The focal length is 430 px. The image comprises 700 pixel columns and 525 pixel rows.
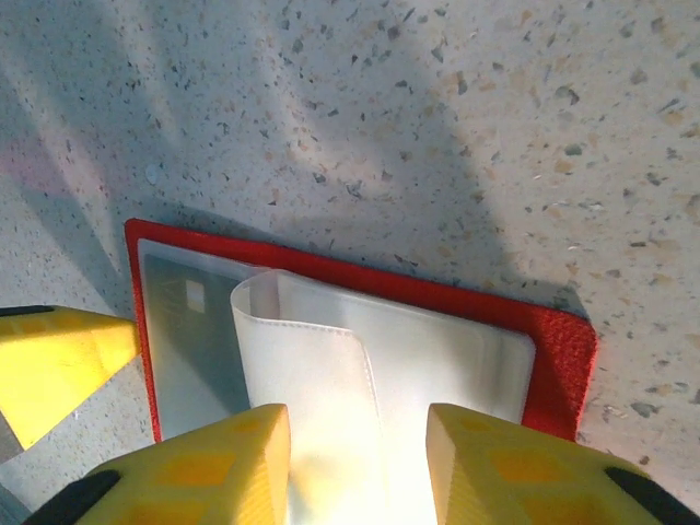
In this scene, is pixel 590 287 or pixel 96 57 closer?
pixel 590 287

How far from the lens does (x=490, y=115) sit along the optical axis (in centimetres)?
9.1

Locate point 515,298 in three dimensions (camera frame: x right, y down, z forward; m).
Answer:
(0.037, 0.007, 0.097)

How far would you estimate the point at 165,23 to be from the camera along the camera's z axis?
0.140m

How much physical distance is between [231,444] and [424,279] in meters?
0.060

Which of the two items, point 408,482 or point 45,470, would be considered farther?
point 45,470

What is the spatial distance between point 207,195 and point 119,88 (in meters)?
0.060

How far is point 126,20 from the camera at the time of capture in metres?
0.151

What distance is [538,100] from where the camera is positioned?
3.35 inches

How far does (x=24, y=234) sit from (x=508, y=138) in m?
0.272

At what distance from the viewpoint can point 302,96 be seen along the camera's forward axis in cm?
11.7

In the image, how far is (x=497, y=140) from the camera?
91 millimetres

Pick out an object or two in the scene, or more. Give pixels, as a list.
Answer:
- clear pocket leaf (329,362)

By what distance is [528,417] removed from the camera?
0.321ft

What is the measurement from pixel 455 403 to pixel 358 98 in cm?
7.9

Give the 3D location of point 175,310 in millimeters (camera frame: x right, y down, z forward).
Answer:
(-64, 16, 154)

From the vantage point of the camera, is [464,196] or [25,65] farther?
[25,65]

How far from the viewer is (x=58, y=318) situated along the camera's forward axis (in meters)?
0.174
